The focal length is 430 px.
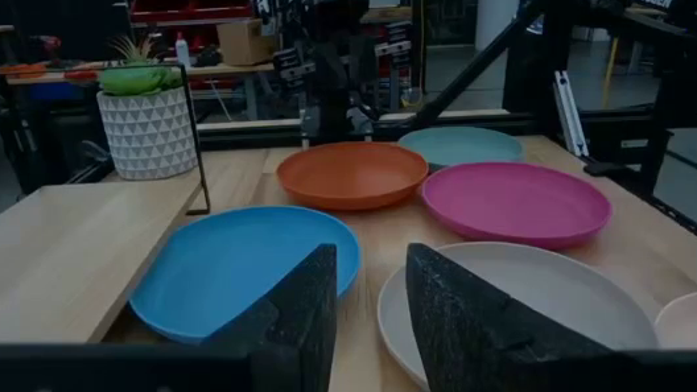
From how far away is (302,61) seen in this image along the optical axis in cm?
56.2

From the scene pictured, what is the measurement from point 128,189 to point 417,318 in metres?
0.489

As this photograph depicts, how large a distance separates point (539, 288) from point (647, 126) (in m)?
0.518

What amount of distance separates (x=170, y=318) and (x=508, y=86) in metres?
0.726

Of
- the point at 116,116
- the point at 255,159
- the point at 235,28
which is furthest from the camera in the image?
the point at 235,28

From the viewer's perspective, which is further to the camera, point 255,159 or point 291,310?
point 255,159

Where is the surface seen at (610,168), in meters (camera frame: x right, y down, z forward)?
(0.365, -0.039, 0.598)

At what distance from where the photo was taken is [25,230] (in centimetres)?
41.2

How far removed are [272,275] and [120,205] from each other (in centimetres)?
19.2

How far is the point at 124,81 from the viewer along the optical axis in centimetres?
59.1

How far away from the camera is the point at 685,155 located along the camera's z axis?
2.627m

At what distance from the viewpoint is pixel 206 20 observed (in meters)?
3.398

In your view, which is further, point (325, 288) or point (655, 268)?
point (655, 268)

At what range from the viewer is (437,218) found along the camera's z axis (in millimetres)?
470

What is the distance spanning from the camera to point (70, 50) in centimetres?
346.9

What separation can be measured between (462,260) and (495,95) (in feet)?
1.905

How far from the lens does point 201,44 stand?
337.4cm

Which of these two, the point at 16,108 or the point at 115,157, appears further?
the point at 16,108

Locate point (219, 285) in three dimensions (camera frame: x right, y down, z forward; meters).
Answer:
(-0.118, 0.082, 0.388)

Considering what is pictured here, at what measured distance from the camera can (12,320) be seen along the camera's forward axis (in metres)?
0.291

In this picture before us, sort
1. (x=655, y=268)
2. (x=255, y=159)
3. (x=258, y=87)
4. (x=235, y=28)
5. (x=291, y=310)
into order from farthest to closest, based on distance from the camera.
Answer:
(x=258, y=87), (x=235, y=28), (x=255, y=159), (x=655, y=268), (x=291, y=310)

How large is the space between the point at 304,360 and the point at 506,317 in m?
0.032

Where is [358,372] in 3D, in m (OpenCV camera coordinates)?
(0.007, 0.126, 0.306)
